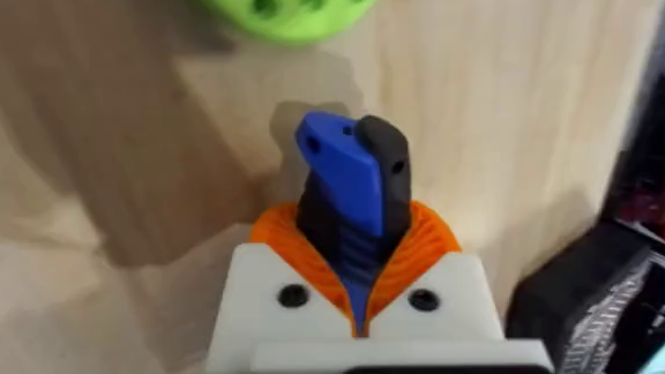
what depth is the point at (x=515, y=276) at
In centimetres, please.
43.1 centimetres.

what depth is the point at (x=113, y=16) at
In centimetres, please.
13.2 centimetres.

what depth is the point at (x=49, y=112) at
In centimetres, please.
13.4 centimetres.

